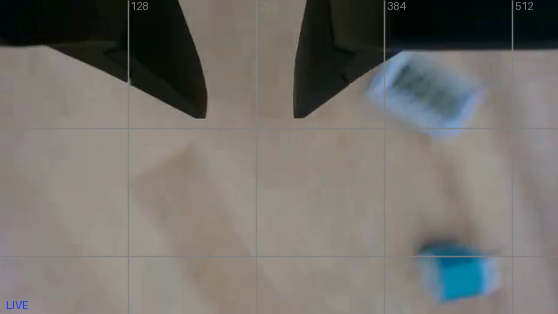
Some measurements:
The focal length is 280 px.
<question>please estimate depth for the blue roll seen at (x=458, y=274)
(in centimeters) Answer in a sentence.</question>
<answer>The distance between the lens and the blue roll seen at (x=458, y=274) is 17.7 centimeters.</answer>
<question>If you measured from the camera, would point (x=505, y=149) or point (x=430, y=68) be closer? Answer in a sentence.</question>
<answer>In the comparison between point (x=505, y=149) and point (x=430, y=68), the closer to the camera is point (x=430, y=68).</answer>
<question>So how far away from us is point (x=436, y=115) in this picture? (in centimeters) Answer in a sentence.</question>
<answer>Point (x=436, y=115) has a depth from the camera of 17.3 centimeters.</answer>
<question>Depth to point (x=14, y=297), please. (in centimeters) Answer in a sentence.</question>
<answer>Relative to the camera, point (x=14, y=297) sits at a depth of 18.3 centimeters.</answer>
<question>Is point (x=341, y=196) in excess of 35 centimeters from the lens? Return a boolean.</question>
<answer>False</answer>
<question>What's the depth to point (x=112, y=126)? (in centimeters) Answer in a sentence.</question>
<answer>The camera is separated from point (x=112, y=126) by 17.0 centimeters.</answer>
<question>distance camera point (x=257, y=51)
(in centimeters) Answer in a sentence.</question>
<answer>Judging by eye, point (x=257, y=51) is 17.1 centimeters from the camera.</answer>
